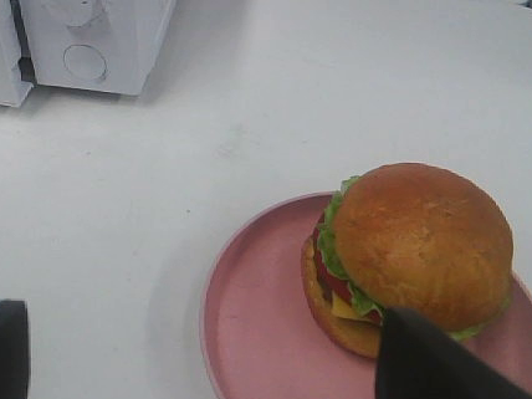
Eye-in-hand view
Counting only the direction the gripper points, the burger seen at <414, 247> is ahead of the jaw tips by 6.9 inches.
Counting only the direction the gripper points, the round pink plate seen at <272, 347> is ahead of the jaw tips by 8.6 inches.
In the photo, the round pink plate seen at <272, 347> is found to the right of the gripper.
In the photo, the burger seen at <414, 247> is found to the right of the gripper.
